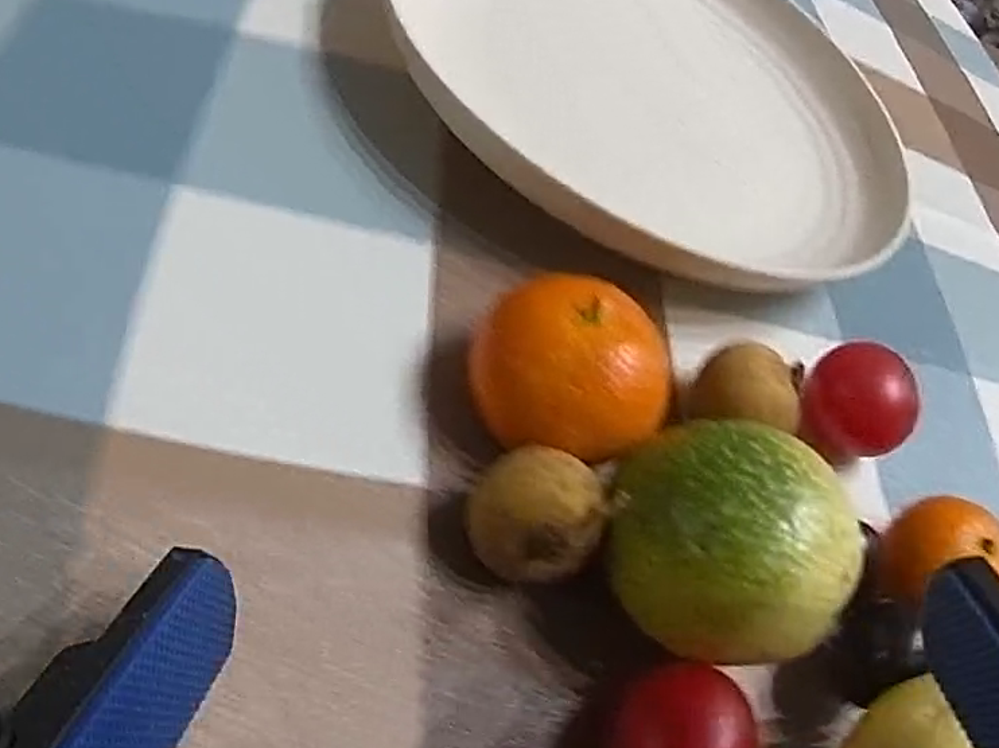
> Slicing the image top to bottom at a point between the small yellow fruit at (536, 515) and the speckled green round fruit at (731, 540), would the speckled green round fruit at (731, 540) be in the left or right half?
right
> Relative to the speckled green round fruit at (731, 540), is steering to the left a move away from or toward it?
away from
